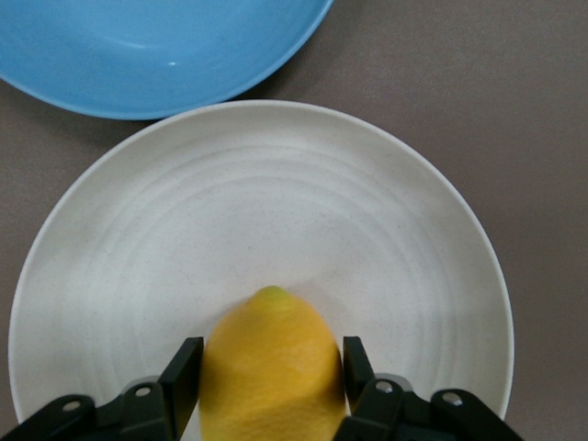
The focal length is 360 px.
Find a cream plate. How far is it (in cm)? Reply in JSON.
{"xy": [230, 199], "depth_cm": 17.0}
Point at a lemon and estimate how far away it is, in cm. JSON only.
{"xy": [272, 376], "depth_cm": 12.3}
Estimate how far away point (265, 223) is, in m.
0.17
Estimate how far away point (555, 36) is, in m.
0.18
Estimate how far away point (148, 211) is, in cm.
16.5
